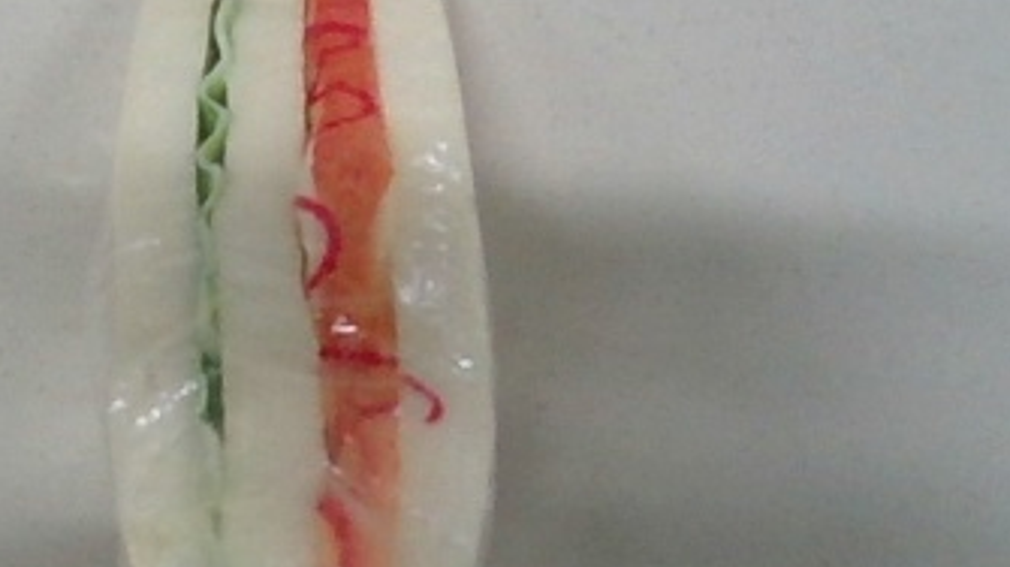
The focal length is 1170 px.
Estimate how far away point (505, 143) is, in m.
0.205
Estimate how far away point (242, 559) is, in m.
0.136
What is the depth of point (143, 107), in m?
0.177
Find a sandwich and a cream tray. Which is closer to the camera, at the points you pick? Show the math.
Sandwich: pixel (296, 408), depth ≈ 14.6 cm
Cream tray: pixel (896, 137), depth ≈ 20.5 cm
Compare the depths: 14.6 < 20.5
Closer to the camera: sandwich
